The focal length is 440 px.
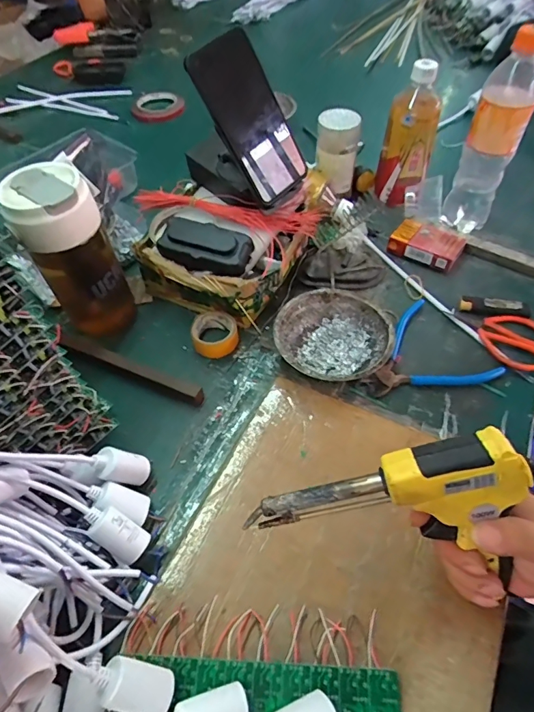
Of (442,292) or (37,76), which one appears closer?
(442,292)

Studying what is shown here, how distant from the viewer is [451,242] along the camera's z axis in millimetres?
600

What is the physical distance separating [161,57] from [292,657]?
1.233 meters

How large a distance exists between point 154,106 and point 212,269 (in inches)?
24.59

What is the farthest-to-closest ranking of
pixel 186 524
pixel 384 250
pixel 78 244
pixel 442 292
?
pixel 384 250, pixel 442 292, pixel 78 244, pixel 186 524

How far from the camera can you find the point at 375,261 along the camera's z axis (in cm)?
59.2

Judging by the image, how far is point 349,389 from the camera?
48.2 cm

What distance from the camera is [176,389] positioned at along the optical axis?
1.534ft

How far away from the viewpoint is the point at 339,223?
2.162 feet

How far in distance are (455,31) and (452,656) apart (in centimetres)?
132.0

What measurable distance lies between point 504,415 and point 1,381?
1.538 feet

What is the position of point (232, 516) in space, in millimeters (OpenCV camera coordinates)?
(-31, 145, 394)

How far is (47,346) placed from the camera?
14.55 inches

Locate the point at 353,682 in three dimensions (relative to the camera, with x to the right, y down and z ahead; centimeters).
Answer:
(6.1, 23.2, 31.2)

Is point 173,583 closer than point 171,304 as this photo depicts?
Yes

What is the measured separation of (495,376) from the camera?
0.478 metres

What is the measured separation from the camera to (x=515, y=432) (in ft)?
1.471

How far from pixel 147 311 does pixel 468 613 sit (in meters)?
0.462

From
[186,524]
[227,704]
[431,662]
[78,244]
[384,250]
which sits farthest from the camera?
[384,250]

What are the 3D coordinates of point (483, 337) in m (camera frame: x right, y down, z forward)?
(0.252, -0.021, 0.510)

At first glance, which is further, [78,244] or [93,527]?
[78,244]

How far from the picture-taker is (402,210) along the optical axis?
0.659 meters

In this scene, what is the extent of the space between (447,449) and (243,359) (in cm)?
27.5
